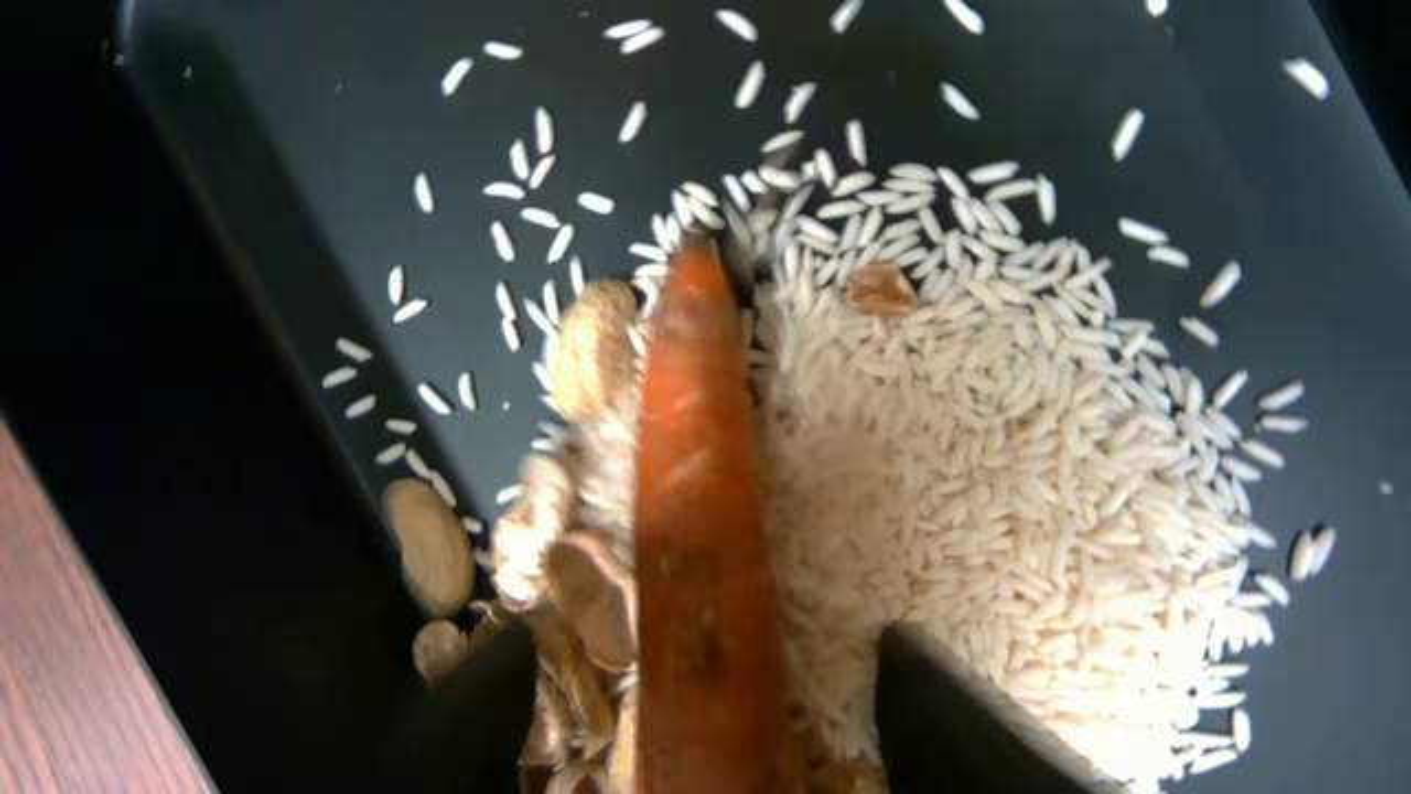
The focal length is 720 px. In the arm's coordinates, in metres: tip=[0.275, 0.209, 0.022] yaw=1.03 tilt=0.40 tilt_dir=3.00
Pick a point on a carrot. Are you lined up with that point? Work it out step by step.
Carrot: pixel (697, 406)
Spot straight below the gripper: (725, 586)
Error right in the picture ~ -0.002 m
Error up in the picture ~ 0.032 m
Picture right, in the arm's axes = (cos(yaw), sin(yaw)) = (cos(1.03), sin(1.03)) = (0.515, 0.857)
Picture up, in the arm's axes = (-sin(yaw), cos(yaw)) = (-0.857, 0.515)
Move = error right * picture right + error up * picture up = -0.002 * (0.515, 0.857) + 0.032 * (-0.857, 0.515) = (-0.028, 0.015) m
Target = tip + move = (0.275, 0.209) + (-0.028, 0.015) = (0.247, 0.224) m
Distance to move = sqrt((-0.028)**2 + 0.015**2) = 0.032 m
Lined up (within 0.02 m)? 0.032 >= 0.02, so no
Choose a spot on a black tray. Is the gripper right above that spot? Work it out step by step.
Black tray: pixel (300, 109)
Spot straight below the gripper: (725, 586)
Error right in the picture ~ -0.078 m
Error up in the picture ~ 0.081 m
Picture right, in the arm's axes = (cos(yaw), sin(yaw)) = (cos(1.03), sin(1.03)) = (0.515, 0.857)
Picture up, in the arm's axes = (-sin(yaw), cos(yaw)) = (-0.857, 0.515)
Move = error right * picture right + error up * picture up = -0.078 * (0.515, 0.857) + 0.081 * (-0.857, 0.515) = (-0.110, -0.025) m
Target = tip + move = (0.275, 0.209) + (-0.110, -0.025) = (0.165, 0.184) m
Distance to move = sqrt((-0.110)**2 + (-0.025)**2) = 0.113 m
Lined up (within 0.02 m)? 0.113 >= 0.02, so no
